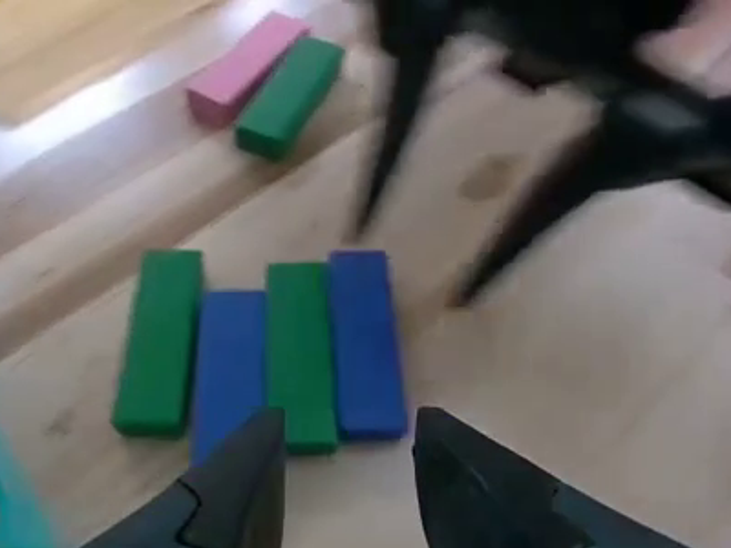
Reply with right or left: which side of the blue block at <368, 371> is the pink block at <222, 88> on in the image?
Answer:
Left.
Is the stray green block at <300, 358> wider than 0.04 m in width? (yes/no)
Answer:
No.
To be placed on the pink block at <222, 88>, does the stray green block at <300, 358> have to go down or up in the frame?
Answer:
Up.
